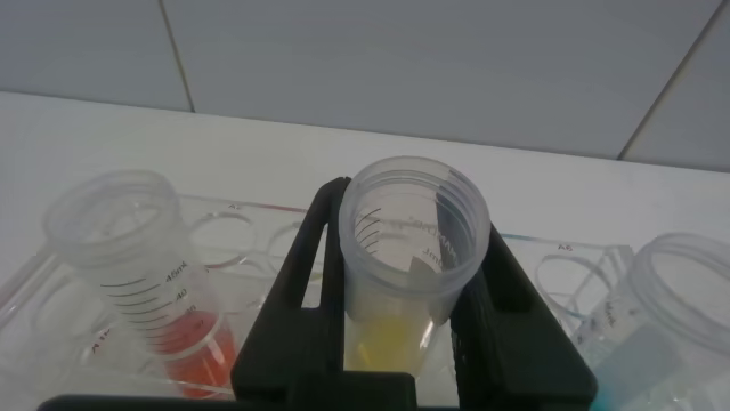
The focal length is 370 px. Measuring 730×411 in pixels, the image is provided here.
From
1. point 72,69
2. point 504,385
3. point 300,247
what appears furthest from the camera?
point 72,69

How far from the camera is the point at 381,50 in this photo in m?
0.292

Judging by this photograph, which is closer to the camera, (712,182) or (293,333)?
(293,333)

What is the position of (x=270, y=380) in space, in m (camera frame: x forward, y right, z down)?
(0.063, -0.016, 0.029)

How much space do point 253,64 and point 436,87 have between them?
0.155m

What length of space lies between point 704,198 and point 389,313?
34.6cm

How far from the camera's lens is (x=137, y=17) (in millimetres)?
298

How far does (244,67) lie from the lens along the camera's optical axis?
0.316m

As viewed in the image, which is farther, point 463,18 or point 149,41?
point 149,41

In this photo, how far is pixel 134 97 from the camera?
35.0 centimetres

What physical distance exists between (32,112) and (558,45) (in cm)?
47.0

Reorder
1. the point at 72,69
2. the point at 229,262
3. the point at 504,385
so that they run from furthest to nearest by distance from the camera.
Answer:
the point at 72,69, the point at 229,262, the point at 504,385

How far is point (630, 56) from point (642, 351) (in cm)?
26.1

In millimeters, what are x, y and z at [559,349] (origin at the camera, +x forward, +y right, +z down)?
(69, 37, 26)

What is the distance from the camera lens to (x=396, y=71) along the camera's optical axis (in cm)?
30.2

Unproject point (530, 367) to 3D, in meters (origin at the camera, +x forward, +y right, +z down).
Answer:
(0.066, 0.030, 0.028)

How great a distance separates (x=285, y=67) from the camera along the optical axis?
31.1cm

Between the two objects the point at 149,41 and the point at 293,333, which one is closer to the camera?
the point at 293,333

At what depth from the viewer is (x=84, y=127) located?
1.113 ft

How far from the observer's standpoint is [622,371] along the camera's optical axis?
10.7 centimetres

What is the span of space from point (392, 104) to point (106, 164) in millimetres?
251

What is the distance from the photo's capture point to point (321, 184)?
11.57 inches

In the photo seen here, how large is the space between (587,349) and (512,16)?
23.9 centimetres
